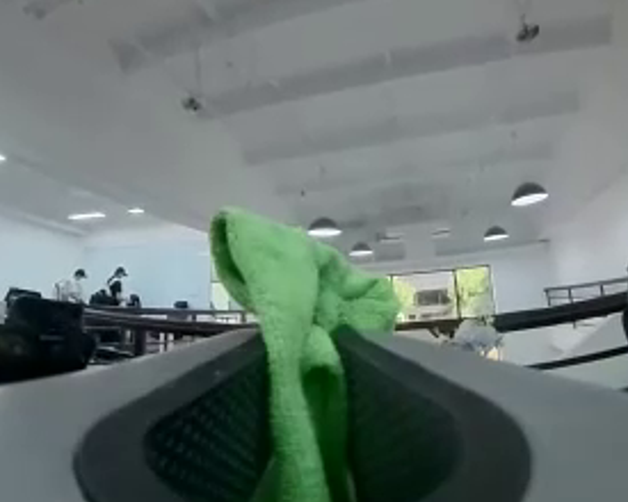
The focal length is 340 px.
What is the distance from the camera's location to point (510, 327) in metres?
1.367

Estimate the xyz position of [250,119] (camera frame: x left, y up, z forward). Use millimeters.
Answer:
(963, 1934, 4775)

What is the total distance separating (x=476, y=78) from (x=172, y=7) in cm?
374.3

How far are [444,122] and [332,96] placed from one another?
6.071ft

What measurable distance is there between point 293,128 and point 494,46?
10.163ft

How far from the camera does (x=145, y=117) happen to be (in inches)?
164.85

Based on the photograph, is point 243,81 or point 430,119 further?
point 430,119

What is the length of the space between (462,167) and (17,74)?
702.5 cm

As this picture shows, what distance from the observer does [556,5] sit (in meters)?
2.543

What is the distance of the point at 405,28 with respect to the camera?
10.074ft

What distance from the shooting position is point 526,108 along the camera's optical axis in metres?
4.399

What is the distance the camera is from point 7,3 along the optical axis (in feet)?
6.197

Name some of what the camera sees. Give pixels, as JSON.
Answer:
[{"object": "green cloth", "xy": [293, 487]}]

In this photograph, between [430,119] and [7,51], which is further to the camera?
[430,119]

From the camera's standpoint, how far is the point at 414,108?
4.534m

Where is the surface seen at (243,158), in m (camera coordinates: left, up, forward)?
(1.301, 1.658, 5.996)

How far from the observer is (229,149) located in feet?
18.621

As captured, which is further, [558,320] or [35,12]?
[35,12]
